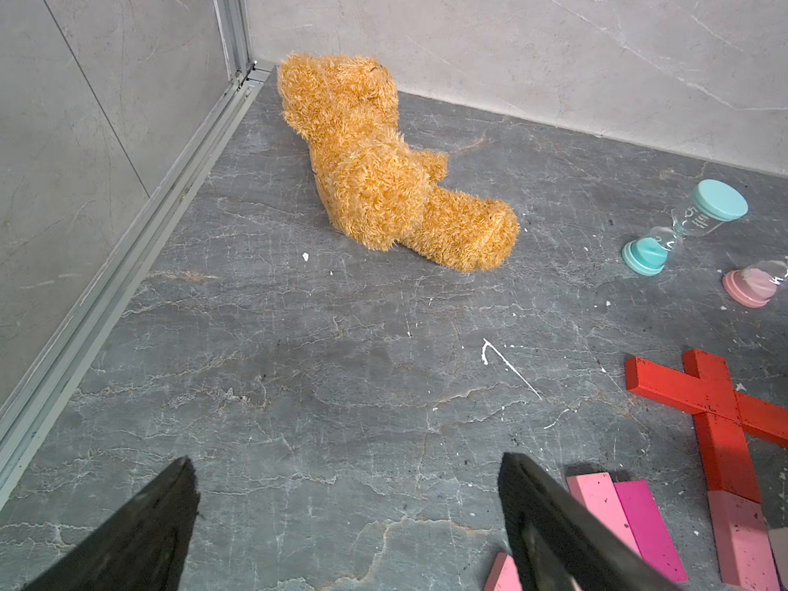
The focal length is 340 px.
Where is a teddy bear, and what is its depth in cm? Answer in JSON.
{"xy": [387, 202], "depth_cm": 21.8}
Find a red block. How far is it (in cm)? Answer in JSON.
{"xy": [730, 470], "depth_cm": 27.3}
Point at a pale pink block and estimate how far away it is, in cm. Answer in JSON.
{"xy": [746, 565], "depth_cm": 24.3}
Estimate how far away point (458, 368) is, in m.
0.313
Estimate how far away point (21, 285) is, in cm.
30.4
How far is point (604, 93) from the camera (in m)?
0.491
